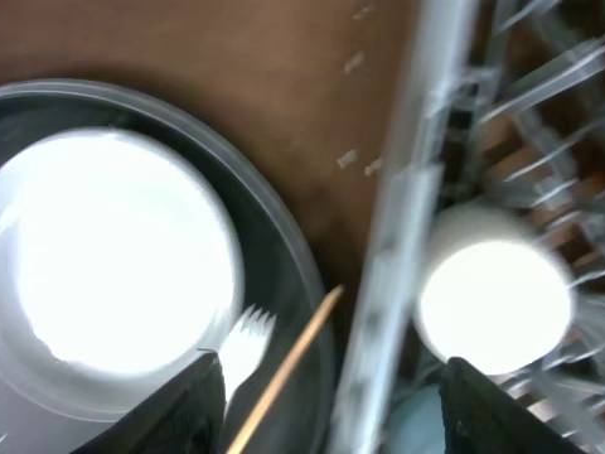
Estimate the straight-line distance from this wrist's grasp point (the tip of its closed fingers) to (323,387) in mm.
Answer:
188

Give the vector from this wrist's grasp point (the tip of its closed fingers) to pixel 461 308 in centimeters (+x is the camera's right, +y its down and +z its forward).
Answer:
(5.9, -0.2, 6.6)

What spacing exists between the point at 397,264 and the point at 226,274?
5.68 inches

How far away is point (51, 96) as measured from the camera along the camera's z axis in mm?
269

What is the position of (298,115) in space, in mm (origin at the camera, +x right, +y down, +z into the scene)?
(-2, -72, 264)

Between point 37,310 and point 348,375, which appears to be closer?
point 348,375

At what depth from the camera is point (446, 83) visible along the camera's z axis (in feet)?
0.500

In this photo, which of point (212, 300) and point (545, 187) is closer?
point (545, 187)

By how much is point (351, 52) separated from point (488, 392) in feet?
0.757

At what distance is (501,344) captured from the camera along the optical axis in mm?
159

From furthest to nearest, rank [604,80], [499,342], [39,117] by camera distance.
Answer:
[39,117] → [604,80] → [499,342]

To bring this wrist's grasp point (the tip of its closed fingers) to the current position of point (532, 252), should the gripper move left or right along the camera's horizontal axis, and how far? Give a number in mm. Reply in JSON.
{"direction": "right", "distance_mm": 85}

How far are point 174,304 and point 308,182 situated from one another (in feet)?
0.407

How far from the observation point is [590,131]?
232 mm

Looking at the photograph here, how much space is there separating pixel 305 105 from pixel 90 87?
0.136 metres

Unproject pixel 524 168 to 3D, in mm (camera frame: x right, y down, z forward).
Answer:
(137, -36, 243)

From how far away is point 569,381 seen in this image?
24.3 cm

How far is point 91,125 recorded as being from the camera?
0.280 metres

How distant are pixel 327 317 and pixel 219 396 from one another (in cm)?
16.8

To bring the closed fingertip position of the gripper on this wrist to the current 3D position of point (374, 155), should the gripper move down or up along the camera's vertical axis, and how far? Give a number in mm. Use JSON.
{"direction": "up", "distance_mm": 80}

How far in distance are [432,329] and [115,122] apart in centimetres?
23.6

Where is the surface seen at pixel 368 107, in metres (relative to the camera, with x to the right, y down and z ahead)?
(0.042, -0.075, 0.257)

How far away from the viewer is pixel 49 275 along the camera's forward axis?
0.969ft

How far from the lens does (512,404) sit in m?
0.067

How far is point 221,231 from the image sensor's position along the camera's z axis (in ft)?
0.897

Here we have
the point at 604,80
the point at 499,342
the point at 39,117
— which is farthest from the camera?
the point at 39,117
